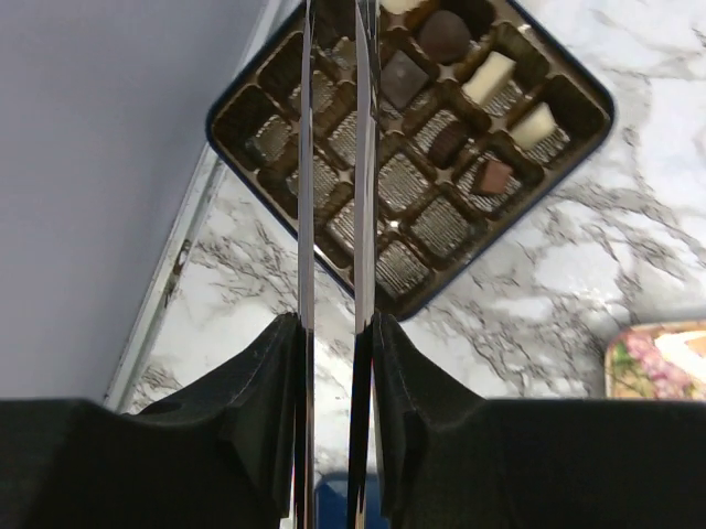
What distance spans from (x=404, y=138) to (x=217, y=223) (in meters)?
0.16

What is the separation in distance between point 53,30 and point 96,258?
15.5cm

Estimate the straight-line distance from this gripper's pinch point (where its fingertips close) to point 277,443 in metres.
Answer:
0.05

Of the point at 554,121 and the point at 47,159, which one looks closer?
the point at 47,159

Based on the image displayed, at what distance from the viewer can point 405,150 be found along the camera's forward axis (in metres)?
0.29

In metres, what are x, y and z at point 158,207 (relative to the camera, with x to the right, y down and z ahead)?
(-0.160, -0.050, 0.347)

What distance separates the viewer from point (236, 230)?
1.104ft

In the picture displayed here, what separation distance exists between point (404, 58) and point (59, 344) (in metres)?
0.32

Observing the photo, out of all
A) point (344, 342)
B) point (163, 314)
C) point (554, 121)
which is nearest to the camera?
point (554, 121)

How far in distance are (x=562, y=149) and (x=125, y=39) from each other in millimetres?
279

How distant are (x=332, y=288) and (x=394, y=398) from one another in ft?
0.82

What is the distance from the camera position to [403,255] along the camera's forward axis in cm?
31.2

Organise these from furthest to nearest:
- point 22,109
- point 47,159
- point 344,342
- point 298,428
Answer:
point 344,342 > point 47,159 > point 22,109 > point 298,428

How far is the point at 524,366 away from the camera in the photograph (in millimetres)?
309

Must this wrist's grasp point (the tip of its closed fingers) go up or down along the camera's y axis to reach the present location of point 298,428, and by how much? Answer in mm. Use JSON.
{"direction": "down", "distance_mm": 29}

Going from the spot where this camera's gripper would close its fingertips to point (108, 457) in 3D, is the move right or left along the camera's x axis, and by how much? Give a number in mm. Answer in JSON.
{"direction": "left", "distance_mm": 16}

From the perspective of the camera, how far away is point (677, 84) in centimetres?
27.7

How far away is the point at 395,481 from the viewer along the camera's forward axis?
0.251 feet

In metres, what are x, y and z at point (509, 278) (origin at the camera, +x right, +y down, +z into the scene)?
(0.108, 0.006, 0.305)

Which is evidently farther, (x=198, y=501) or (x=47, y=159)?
(x=47, y=159)

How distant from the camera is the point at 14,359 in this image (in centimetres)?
28.5

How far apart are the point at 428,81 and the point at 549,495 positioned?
26.6 centimetres

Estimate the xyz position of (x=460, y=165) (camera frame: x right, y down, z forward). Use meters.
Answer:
(0.066, -0.066, 0.275)

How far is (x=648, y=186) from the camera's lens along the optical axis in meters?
0.28

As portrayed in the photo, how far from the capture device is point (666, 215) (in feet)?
0.93

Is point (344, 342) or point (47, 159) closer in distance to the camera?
point (47, 159)

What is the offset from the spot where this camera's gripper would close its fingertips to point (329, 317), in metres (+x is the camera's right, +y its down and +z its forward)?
(-0.014, 0.018, 0.181)
